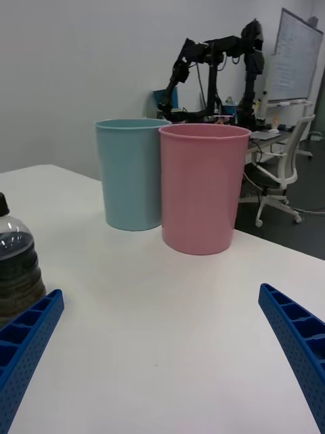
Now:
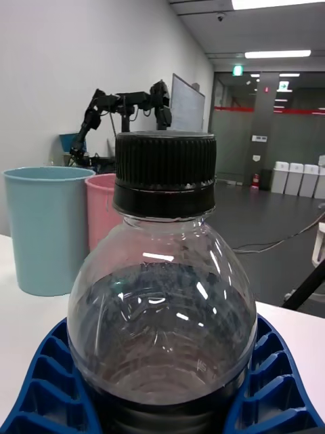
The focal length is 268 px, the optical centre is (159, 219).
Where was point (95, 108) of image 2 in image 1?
[184, 59]
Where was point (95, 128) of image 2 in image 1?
[183, 81]
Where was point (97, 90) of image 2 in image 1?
[187, 40]
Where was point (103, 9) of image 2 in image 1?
out of view
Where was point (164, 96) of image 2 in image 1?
[257, 38]
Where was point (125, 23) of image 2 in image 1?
out of view
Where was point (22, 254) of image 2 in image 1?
[108, 194]
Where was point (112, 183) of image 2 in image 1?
[186, 133]
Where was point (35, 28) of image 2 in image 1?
out of view
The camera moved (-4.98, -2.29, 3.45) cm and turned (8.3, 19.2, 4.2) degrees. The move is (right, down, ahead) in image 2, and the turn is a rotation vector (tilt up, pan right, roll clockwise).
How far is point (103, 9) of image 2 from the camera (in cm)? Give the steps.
Same point in image 1: out of view, so can't triangulate
Depth ~ 227.0 cm
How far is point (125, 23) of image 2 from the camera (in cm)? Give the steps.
Same point in image 1: out of view, so can't triangulate
Depth ~ 261.6 cm
